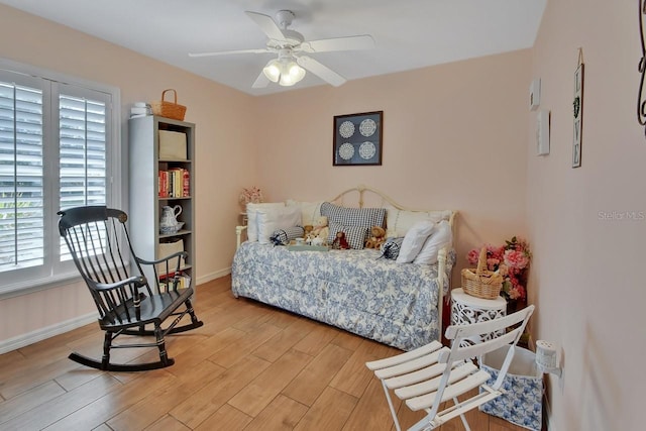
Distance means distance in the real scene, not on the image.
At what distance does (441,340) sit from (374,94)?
261 cm

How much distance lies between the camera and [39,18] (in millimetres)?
2365

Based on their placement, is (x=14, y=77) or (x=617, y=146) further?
(x=14, y=77)

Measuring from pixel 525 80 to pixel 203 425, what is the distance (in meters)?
3.57

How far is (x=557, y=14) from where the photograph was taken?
5.81ft

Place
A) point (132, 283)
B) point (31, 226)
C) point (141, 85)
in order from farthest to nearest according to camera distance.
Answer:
point (141, 85) > point (31, 226) > point (132, 283)

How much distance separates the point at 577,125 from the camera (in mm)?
1298

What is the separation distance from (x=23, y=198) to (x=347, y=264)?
8.20ft

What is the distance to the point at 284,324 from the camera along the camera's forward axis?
9.33 feet

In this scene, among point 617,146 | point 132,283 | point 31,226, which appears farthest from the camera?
point 31,226

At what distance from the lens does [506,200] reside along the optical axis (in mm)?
2947

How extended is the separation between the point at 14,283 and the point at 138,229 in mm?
909

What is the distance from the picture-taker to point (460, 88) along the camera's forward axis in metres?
3.10

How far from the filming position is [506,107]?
291cm

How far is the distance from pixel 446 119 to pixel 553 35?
1324 millimetres

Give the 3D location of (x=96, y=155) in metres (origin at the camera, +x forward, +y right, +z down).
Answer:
(2.73, -1.98, -0.52)

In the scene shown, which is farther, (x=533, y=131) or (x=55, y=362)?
(x=533, y=131)

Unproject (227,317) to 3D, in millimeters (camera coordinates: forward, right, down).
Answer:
(2945, -895, 957)

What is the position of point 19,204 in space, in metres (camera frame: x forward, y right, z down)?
(2.29, -2.21, -0.08)

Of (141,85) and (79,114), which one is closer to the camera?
(79,114)

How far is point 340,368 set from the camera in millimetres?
2172

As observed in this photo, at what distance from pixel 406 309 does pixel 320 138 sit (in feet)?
7.87

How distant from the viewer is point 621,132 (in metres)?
0.90
